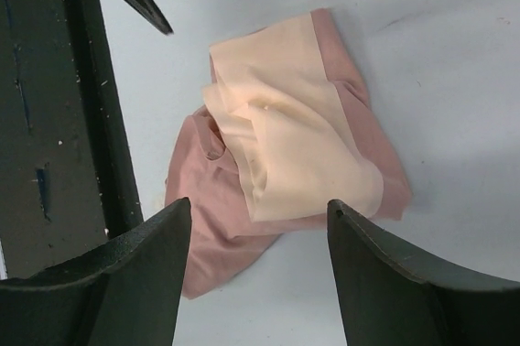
the soft pale pink-beige cloth underwear left-right offset from the fingertips (cm; positive means left):
2.1
TCP approach distance the soft pale pink-beige cloth underwear (cm):
3.7
